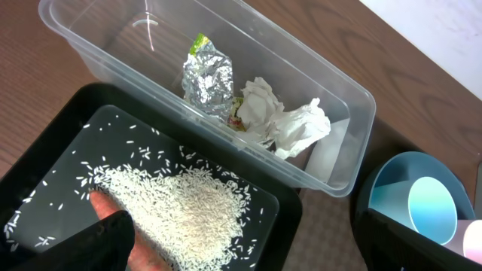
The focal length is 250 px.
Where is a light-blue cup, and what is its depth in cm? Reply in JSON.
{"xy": [431, 218], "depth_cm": 30.4}
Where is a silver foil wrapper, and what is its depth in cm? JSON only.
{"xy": [208, 66], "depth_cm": 28.5}
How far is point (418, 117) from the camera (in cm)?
44.3
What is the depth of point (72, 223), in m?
0.239
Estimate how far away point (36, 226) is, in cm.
23.1
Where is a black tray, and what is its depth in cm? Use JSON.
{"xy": [101, 102], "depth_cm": 26.7}
